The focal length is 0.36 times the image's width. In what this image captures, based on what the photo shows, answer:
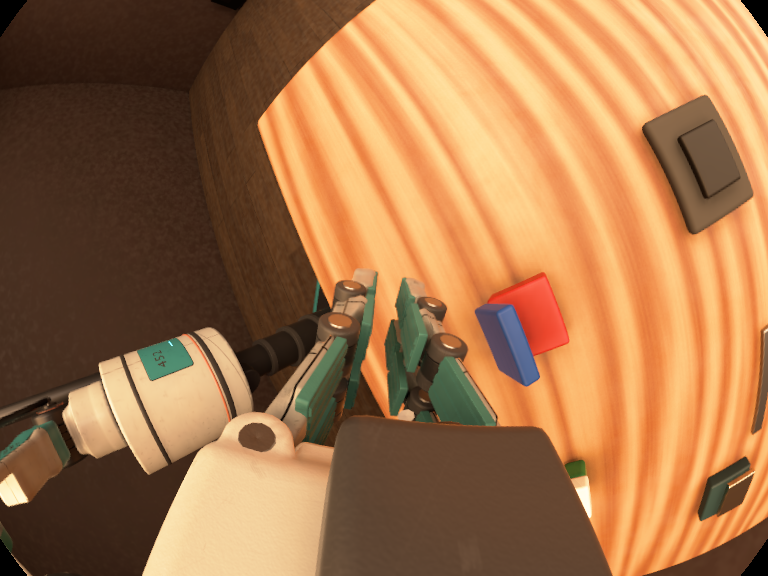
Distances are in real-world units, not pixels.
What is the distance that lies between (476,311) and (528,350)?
5.6 cm

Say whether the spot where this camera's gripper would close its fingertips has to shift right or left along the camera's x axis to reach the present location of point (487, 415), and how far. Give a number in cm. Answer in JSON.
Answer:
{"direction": "right", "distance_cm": 3.0}

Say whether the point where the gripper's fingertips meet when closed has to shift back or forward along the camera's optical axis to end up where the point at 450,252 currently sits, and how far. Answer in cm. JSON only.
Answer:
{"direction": "forward", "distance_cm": 10.0}

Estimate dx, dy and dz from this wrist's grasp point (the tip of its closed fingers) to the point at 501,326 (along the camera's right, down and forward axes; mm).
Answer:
(76, 4, 15)

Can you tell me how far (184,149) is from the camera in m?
2.06

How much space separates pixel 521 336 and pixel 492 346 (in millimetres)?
42

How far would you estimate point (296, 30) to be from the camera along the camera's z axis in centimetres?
126.2

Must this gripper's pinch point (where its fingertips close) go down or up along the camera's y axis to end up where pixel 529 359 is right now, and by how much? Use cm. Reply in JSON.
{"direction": "down", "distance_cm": 2.6}

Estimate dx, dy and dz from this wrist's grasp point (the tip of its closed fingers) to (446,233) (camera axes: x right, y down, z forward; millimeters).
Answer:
(59, -71, 98)

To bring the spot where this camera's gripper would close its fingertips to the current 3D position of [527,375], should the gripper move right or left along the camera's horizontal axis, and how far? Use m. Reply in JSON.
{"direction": "right", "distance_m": 0.096}

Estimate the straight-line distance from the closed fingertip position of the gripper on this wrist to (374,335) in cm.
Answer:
16.8

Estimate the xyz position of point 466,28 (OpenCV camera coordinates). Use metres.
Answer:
(0.083, -0.261, 0.182)

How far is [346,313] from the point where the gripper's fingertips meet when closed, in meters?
0.05

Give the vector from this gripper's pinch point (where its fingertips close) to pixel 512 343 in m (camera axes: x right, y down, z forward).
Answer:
(0.083, 0.015, 0.012)

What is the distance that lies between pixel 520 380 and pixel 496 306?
0.05 metres

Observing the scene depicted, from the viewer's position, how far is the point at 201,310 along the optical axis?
180.2cm

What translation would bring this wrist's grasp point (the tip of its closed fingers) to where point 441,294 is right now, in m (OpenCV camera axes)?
(0.056, -0.014, 0.112)

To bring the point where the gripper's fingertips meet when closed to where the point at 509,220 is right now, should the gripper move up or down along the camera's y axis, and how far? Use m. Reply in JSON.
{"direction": "up", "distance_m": 0.078}

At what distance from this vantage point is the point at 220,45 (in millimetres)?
1775

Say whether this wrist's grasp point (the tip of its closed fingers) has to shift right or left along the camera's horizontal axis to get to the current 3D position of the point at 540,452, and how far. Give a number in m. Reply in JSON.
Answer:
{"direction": "right", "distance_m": 0.022}
